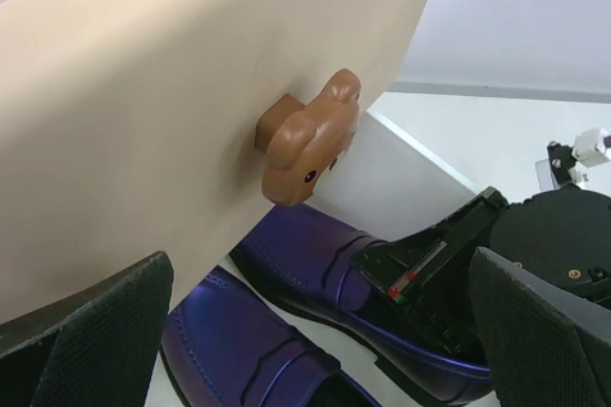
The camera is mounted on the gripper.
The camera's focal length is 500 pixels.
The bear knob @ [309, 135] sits 8 inches from the camera.
